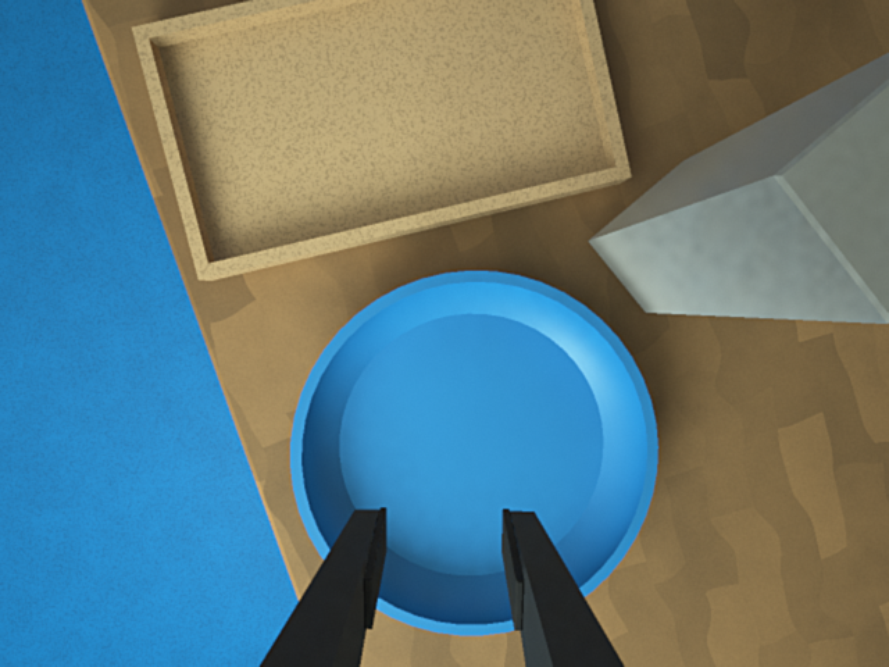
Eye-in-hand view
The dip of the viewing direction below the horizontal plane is 86 deg.
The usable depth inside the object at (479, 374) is 1.4 centimeters.
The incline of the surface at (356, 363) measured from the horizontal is 41 deg.
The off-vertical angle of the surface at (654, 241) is 0 deg.
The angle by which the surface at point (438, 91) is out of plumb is 90 deg.
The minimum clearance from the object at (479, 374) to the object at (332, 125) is 1.9 centimeters.
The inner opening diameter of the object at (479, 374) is 11.9 centimeters.
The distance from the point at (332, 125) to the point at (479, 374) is 10.3 centimeters.
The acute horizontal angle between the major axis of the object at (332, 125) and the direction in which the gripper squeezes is 14 deg.
